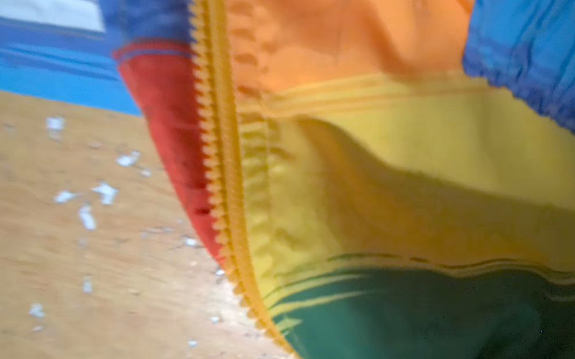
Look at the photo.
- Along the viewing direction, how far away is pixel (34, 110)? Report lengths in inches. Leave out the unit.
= 6.5
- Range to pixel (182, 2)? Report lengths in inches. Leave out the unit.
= 4.8
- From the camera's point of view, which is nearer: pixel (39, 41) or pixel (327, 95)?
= pixel (327, 95)
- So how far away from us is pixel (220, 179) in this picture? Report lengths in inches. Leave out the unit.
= 4.7
